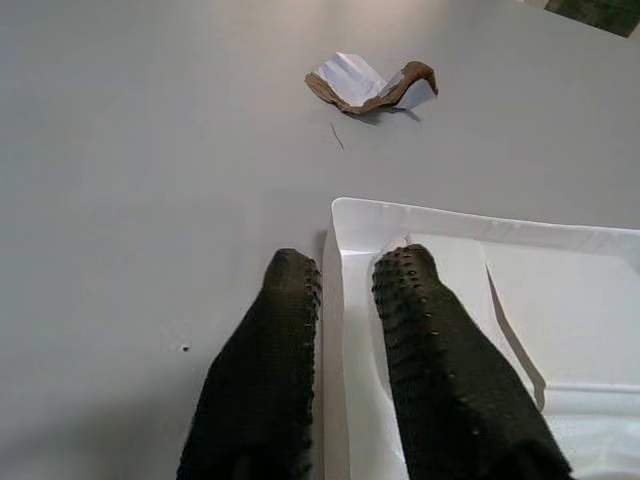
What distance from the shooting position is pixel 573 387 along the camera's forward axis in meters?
0.147

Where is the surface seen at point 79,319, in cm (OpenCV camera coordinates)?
(-8.9, 3.1, 14.8)

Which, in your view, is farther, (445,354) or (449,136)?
(449,136)

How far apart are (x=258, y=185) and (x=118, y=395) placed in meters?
0.114

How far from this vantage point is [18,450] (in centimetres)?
11.9

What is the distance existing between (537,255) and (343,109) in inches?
5.63

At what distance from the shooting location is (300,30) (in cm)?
34.5

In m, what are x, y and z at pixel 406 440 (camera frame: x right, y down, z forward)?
(0.015, 0.035, 0.070)

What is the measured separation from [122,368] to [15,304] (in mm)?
50

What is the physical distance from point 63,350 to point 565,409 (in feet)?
0.578

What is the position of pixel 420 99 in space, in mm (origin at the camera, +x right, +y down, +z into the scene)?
(64, -88, 262)

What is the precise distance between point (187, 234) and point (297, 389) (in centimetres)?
13.3

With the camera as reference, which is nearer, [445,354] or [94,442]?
[445,354]

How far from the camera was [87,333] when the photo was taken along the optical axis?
5.69 inches

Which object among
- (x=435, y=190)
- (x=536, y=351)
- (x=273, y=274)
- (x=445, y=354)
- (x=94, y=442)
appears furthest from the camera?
(x=435, y=190)

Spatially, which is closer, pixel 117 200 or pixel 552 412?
pixel 552 412

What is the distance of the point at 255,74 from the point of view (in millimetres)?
283

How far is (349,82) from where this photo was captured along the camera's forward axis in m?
0.289

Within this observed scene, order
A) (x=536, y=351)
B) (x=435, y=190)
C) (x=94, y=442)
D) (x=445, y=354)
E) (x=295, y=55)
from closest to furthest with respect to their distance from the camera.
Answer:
1. (x=445, y=354)
2. (x=94, y=442)
3. (x=536, y=351)
4. (x=435, y=190)
5. (x=295, y=55)

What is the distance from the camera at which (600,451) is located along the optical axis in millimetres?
135

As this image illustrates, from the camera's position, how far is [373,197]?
0.213 m

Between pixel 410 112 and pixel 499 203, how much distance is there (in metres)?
0.093

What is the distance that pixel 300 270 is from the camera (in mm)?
89
